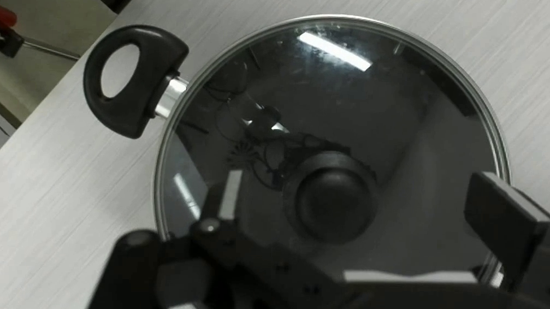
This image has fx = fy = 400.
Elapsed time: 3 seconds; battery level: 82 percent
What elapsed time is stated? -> The stated elapsed time is 3 seconds.
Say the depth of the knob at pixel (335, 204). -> Looks like 23.4 centimetres.
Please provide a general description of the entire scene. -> The photo looks down on a pot with a transparent glass lid, resting on a light-coloured surface. The lid has a dark round knob and reflects bright lights, and a black loop handle extends from the side of the pot. Dark parts of a gripper appear along the lower and right edges of the view.
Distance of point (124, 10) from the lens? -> Its depth is about 39.4 centimetres.
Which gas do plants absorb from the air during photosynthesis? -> Plants absorb carbon dioxide from the air during photosynthesis.
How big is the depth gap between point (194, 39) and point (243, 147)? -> 9.4 centimetres more distance.
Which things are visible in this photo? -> A pot with a glass lid, a black loop handle, a dark knob, a light-coloured surface and parts of a dark gripper are visible.
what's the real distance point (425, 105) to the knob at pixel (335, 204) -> approx 10.9 centimetres
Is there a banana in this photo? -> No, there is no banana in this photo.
